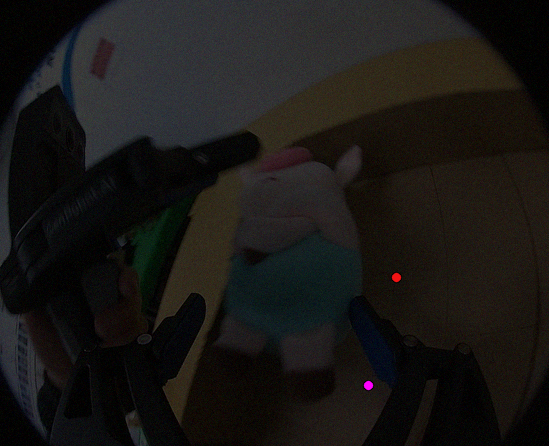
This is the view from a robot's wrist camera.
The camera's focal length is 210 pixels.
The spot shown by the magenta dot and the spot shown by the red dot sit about 10.8 cm from each other.
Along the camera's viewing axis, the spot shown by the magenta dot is 14.5 cm out.
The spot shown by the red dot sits 18.0 cm from the camera.
